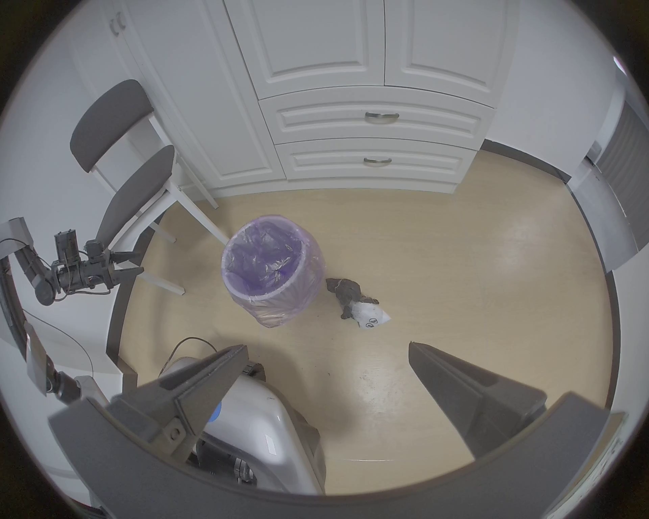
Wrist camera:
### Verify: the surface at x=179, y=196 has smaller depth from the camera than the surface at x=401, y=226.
Yep

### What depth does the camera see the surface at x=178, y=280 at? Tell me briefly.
Relative to the camera, the surface at x=178, y=280 sits at a depth of 71.1cm.

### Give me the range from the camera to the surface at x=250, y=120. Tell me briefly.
From where the picture was taken, the surface at x=250, y=120 is about 50.0cm away.

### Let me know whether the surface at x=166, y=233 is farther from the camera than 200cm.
Nope

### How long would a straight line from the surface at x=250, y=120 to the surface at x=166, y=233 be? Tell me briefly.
A string stretched from the surface at x=250, y=120 to the surface at x=166, y=233 would measure 75.6cm.

